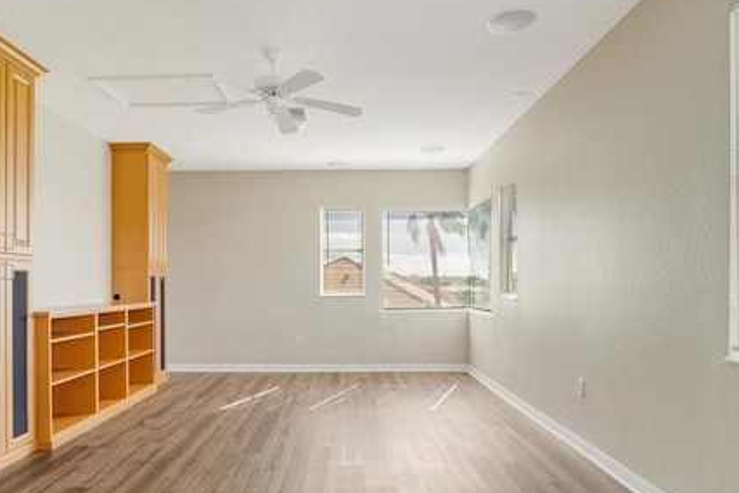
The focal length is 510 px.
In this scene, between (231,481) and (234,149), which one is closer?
(231,481)

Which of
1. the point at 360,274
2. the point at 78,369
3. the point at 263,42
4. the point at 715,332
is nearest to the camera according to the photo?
the point at 715,332

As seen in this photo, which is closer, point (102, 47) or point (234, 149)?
point (102, 47)

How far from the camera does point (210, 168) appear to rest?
6858 mm

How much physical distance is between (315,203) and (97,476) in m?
4.68

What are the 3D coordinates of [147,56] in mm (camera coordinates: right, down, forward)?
(-1506, -1276, 3508)

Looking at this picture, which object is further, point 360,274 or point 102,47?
point 360,274

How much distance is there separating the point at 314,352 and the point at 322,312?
56 cm

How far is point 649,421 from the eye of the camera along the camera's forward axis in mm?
2759

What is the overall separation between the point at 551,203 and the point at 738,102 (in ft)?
6.44

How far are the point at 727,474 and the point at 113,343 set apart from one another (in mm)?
4729

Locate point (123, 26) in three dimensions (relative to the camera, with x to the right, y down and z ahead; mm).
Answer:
(-1480, -1307, 3116)

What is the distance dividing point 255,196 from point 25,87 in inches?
143

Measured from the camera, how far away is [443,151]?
6.20m

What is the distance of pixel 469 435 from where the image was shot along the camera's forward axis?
3.95m

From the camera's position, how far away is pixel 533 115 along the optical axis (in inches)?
182

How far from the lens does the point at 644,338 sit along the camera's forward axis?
9.37ft

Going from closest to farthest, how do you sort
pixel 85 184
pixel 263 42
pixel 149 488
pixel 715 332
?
1. pixel 715 332
2. pixel 149 488
3. pixel 263 42
4. pixel 85 184

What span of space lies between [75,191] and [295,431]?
10.2ft

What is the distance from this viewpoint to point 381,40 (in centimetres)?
336

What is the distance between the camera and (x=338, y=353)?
6927 mm

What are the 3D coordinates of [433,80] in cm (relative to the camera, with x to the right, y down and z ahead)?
(47, -123, 401)

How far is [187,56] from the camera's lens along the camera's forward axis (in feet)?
11.5
